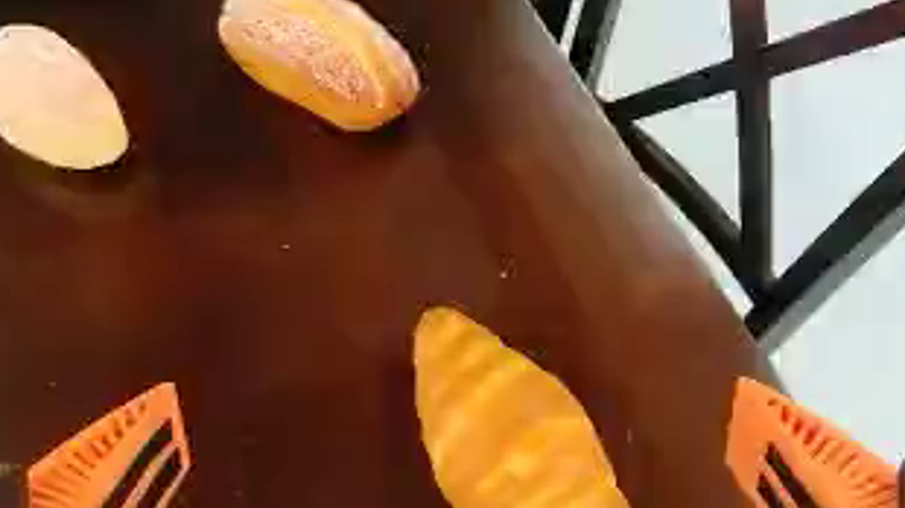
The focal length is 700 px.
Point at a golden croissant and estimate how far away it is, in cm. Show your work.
Pixel: (524, 471)
Endpoints: (446, 492), (589, 421)
Apparent size = sqrt((589 - 446)**2 + (492 - 421)**2) = 160 px
True size ~ 6.6 cm
Depth = focal length * true size / apparent size = 700 * 6.6 / 160 = 28.9 cm
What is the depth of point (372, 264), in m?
0.376
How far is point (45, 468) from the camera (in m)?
0.138
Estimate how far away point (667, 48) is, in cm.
157.0
